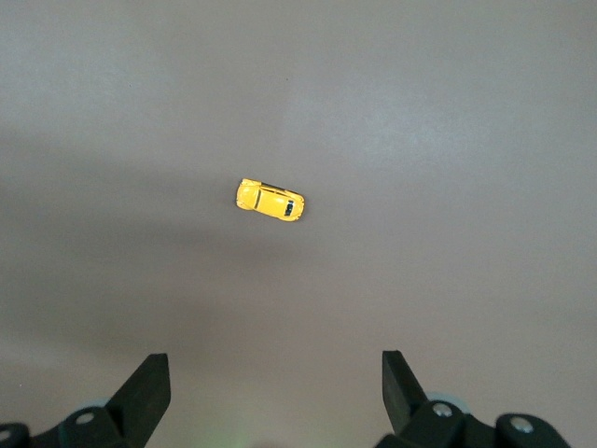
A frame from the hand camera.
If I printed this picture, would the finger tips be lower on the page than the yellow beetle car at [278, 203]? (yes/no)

Yes.

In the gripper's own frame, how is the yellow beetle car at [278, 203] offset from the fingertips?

19 millimeters left, 49 millimeters up, 385 millimeters forward.

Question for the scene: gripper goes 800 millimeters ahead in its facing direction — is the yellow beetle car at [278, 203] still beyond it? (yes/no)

No.

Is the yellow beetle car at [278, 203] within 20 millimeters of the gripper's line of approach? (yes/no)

No.

